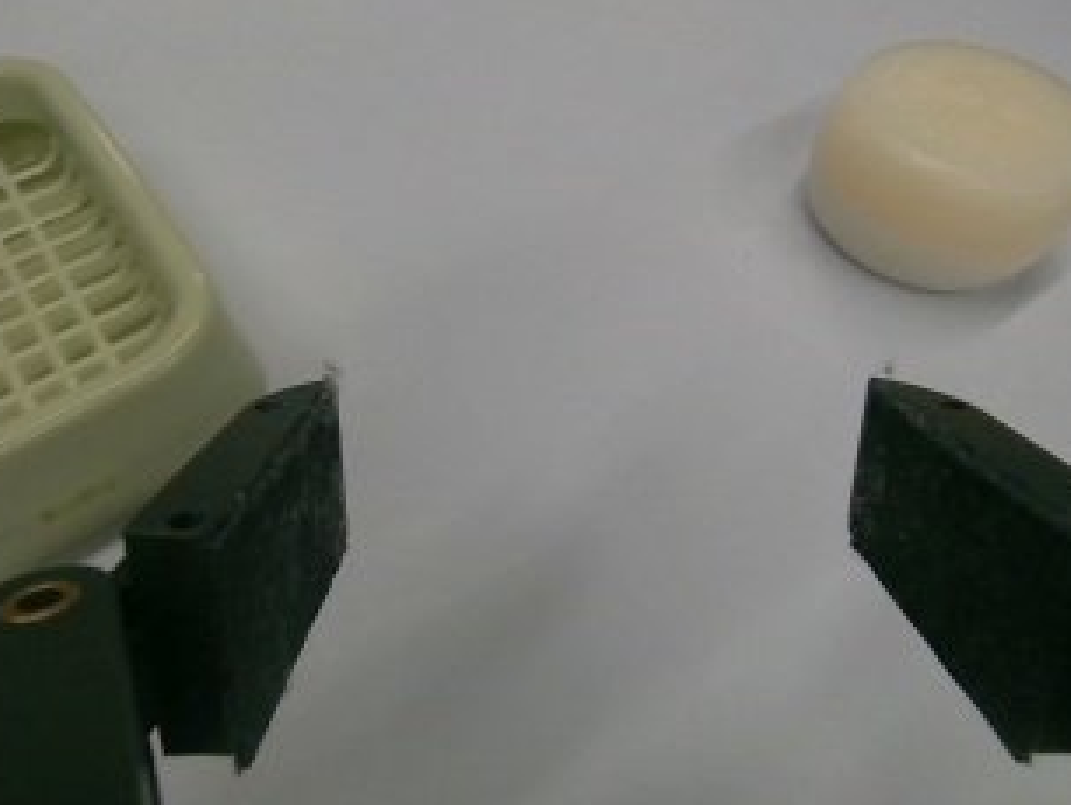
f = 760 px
[request] Ignore everything else; how wide is the cream-coloured round soap-like ball @ (x=960, y=145)?
[reply] 6.1 centimeters
[request] So how far away from us is the cream-coloured round soap-like ball @ (x=960, y=145) in this picture?
[reply] 17.7 centimeters
[request] Estimate depth: the soap dish @ (x=19, y=365).
[reply] 15.7 centimeters
